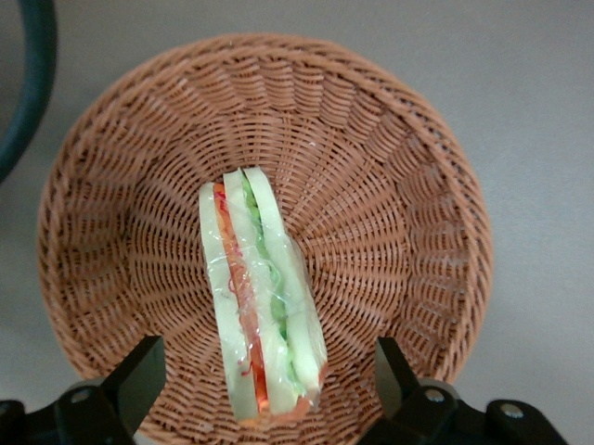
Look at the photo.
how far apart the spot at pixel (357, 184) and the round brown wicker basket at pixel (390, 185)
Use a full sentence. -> The distance separating the spot at pixel (357, 184) and the round brown wicker basket at pixel (390, 185) is roughly 2.4 centimetres.
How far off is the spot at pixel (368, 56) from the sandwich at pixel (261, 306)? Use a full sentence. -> Going straight from the sandwich at pixel (261, 306) to the spot at pixel (368, 56) covers 18.9 centimetres.
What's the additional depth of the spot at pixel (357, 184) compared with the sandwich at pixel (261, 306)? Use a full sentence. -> The distance from the camera to the spot at pixel (357, 184) minus the distance to the sandwich at pixel (261, 306) comes out to 6.7 centimetres.
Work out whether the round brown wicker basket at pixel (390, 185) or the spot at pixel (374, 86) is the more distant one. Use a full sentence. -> Looking at the round brown wicker basket at pixel (390, 185) and the spot at pixel (374, 86), the one further back is the round brown wicker basket at pixel (390, 185).
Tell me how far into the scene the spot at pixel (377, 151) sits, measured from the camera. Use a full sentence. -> The estimated depth of the spot at pixel (377, 151) from the camera is 24.8 centimetres.
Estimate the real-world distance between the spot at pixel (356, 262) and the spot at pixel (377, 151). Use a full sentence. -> The vector from the spot at pixel (356, 262) to the spot at pixel (377, 151) has a length of 8.0 centimetres.
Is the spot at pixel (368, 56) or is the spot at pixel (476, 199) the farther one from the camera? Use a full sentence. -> For the spot at pixel (368, 56) versus the spot at pixel (476, 199), the deeper object is the spot at pixel (368, 56).
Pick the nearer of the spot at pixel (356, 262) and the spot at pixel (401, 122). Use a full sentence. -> Between the spot at pixel (356, 262) and the spot at pixel (401, 122), the lens is nearest to the spot at pixel (401, 122).
